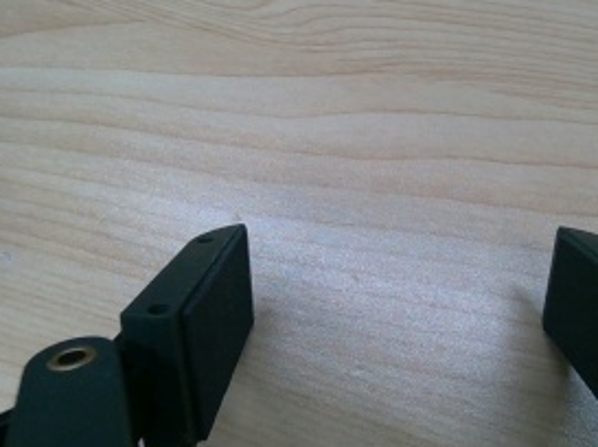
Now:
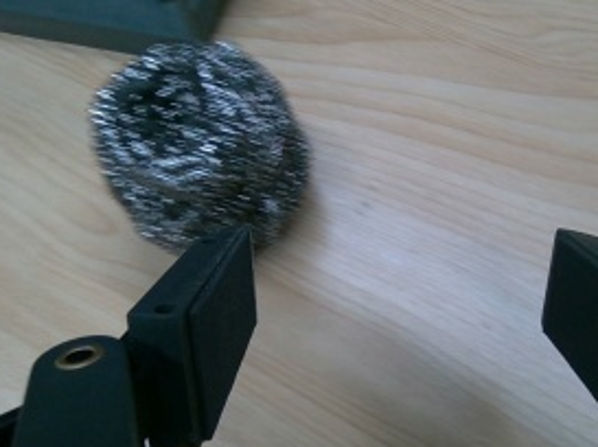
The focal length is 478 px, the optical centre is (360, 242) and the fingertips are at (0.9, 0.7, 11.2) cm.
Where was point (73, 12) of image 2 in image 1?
out of view
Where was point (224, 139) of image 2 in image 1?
out of view
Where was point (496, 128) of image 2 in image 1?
[197, 125]
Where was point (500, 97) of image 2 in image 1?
[208, 85]
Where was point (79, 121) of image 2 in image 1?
out of view
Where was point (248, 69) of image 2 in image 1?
out of view
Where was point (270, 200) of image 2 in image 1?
out of view
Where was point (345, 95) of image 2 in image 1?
[1, 104]
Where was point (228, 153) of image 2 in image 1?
out of view
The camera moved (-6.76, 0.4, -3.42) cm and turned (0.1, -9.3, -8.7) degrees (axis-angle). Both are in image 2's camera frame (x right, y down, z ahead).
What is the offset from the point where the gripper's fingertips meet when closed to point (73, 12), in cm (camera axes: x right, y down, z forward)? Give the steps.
Same point in image 1: out of view, so can't triangulate
Estimated depth ≈ 20.2 cm
Right of the camera ≈ -12.3 cm
Down from the camera ≈ -9.9 cm
Offset = (right, down, depth) - fingertips = (-12.3, -9.9, 20.2) - (0.9, 0.7, 11.2) = (-13.2, -10.6, 9.0) cm
Between the fingers? no
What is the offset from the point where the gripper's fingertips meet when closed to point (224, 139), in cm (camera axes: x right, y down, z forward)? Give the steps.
Same point in image 1: out of view, so can't triangulate
Estimated depth ≈ 11.9 cm
Right of the camera = (x - centre x) · depth / focal length = (224 - 360) · 11.9 / 478 = -3.4 cm
Down from the camera = (y - centre y) · depth / focal length = (139 - 242) · 11.9 / 478 = -2.6 cm
Offset = (right, down, depth) - fingertips = (-3.4, -2.6, 11.9) - (0.9, 0.7, 11.2) = (-4.3, -3.3, 0.7) cm
Between the fingers? no
